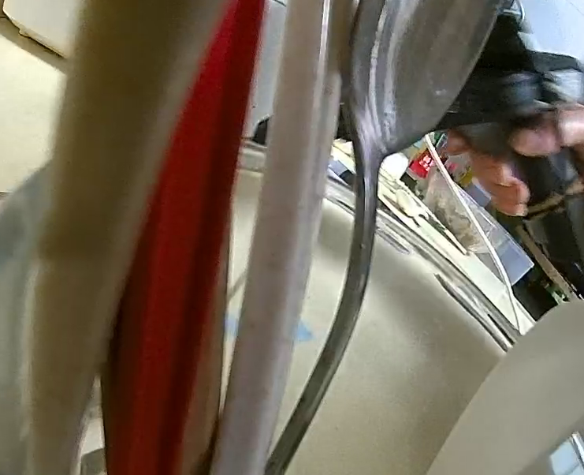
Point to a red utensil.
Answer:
[175, 337]

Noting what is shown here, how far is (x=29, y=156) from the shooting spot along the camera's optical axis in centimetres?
22.8

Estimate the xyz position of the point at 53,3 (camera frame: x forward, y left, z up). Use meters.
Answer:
(0.353, 0.187, 0.216)

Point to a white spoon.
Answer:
(466, 462)

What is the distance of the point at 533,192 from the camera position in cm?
24.8

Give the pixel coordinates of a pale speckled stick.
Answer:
(272, 271)

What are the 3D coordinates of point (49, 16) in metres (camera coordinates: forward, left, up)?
(0.358, 0.193, 0.206)

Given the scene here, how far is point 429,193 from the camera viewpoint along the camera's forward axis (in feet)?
2.76

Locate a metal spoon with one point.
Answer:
(433,5)

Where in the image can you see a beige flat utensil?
(130,147)

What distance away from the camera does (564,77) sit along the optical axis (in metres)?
0.20

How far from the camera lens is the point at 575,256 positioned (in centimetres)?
26.8

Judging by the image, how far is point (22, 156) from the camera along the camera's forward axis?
22.4 cm

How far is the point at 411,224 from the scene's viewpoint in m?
0.66

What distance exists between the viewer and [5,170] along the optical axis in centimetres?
20.6
